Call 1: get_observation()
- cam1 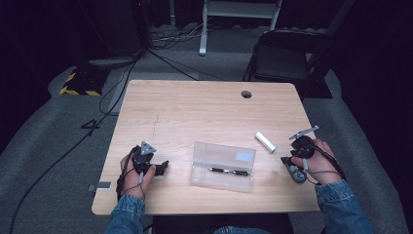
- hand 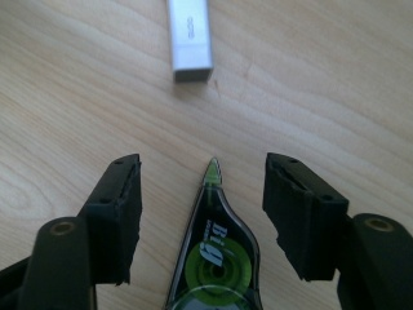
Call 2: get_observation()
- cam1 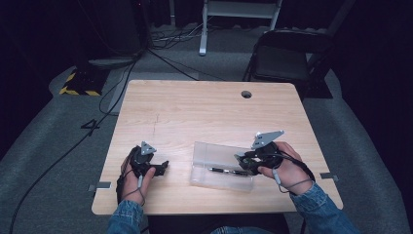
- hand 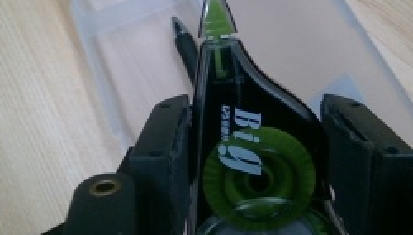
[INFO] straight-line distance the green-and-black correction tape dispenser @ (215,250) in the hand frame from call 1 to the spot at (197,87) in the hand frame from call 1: 8.5 cm
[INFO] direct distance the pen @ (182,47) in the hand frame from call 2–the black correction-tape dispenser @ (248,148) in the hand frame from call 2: 13.8 cm
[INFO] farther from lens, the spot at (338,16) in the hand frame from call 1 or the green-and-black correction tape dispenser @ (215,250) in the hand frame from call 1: The spot at (338,16) in the hand frame from call 1
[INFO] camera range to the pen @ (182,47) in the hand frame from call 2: 21.4 cm
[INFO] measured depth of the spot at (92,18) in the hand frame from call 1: 15.0 cm
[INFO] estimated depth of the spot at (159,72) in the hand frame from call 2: 22.0 cm
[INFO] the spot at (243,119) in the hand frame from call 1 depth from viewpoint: 15.5 cm
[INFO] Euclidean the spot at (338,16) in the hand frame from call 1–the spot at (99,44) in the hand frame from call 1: 13.8 cm
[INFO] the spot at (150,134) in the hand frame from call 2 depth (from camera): 8.0 cm
